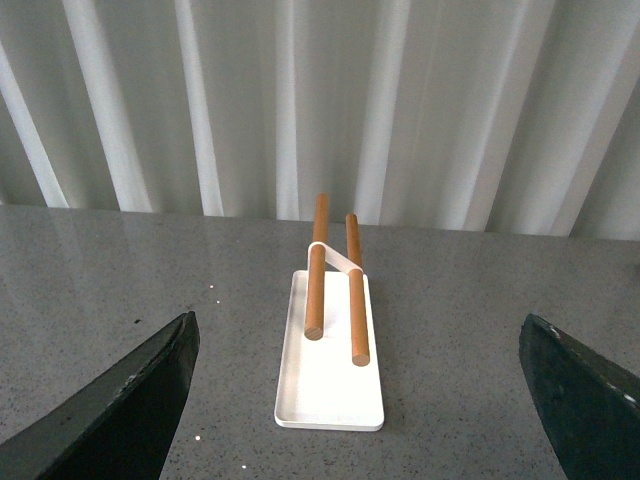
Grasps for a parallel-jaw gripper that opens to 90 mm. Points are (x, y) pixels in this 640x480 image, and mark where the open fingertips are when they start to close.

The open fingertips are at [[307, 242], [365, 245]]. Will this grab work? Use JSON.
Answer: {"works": true}

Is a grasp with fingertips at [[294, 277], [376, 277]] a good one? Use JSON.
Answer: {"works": true}

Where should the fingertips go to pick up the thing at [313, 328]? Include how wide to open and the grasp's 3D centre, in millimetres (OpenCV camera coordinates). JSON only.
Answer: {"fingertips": [[296, 254], [376, 264]], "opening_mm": 87, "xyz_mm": [17, 14, 428]}

